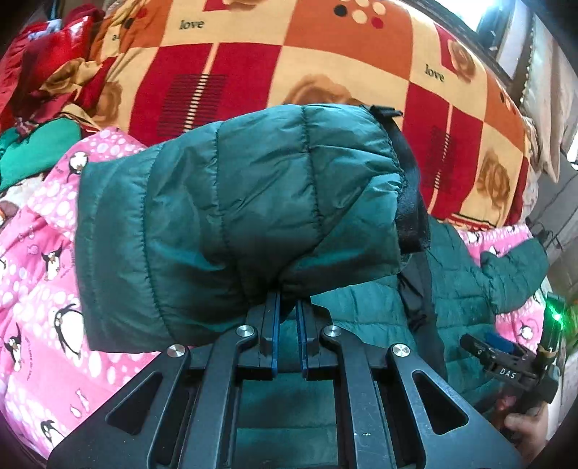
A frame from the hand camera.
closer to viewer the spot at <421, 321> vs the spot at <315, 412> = the spot at <315, 412>
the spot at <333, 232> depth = 3.7 inches
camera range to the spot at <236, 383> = 2.2 inches
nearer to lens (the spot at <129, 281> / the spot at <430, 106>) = the spot at <129, 281>
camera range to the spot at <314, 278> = 3.8 inches
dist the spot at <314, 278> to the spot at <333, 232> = 0.9 inches
